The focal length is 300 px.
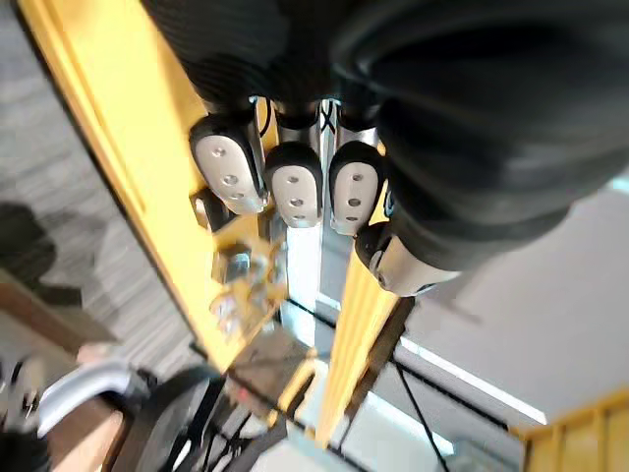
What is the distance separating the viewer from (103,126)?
1.717ft

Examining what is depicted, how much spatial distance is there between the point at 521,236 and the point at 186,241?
85.8 centimetres

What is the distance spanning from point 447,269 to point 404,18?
2.25 inches

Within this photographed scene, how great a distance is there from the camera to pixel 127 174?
23.65 inches

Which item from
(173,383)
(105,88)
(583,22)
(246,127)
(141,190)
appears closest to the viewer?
(583,22)

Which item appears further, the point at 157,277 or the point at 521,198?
the point at 157,277

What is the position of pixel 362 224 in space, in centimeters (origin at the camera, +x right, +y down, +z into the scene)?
(1.5, -0.8, 11.5)

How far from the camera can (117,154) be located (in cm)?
56.6

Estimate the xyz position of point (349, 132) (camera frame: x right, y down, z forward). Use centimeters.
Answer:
(0.9, -4.2, 11.0)

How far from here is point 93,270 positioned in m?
0.756

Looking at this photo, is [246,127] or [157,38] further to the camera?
[157,38]

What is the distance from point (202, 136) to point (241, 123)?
1.2 centimetres

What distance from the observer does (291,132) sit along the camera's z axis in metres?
0.112

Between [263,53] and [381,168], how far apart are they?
0.148 feet

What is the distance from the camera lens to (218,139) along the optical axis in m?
0.088

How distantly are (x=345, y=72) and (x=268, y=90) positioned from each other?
23mm

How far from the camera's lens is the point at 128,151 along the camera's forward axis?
578 millimetres

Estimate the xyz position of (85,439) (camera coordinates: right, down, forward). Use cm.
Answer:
(-26.1, 21.3, 32.1)

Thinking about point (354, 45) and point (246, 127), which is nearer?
point (354, 45)

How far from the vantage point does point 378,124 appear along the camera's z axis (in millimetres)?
66

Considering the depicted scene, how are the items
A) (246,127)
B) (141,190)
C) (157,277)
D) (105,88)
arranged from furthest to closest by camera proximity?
(157,277) → (141,190) → (105,88) → (246,127)

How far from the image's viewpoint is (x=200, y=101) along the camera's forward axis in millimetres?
645

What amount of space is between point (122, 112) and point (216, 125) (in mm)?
591
